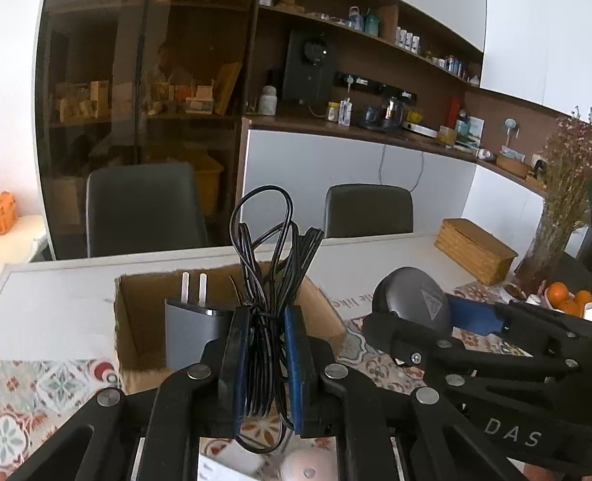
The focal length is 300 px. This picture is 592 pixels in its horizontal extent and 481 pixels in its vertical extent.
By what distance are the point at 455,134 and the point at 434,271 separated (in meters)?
1.685

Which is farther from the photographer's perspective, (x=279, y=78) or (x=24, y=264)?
(x=279, y=78)

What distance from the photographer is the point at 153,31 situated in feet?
2.657

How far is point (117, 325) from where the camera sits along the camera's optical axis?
0.815 feet

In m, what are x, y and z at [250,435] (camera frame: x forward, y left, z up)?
(0.317, 0.051, -0.247)

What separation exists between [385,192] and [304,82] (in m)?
0.818

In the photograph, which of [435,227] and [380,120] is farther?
[435,227]

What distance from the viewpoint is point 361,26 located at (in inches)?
50.04

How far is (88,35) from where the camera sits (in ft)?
2.276

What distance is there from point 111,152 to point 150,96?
26.9 centimetres

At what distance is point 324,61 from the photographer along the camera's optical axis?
135.6cm

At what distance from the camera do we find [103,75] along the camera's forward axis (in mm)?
813

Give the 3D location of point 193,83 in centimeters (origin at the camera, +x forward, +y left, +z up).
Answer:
(101.4, 39.3, 62.8)

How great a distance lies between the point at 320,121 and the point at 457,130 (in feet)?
4.382

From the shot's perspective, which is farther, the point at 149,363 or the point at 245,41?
the point at 245,41

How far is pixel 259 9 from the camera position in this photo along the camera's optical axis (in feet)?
3.260

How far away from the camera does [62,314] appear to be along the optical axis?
402 mm
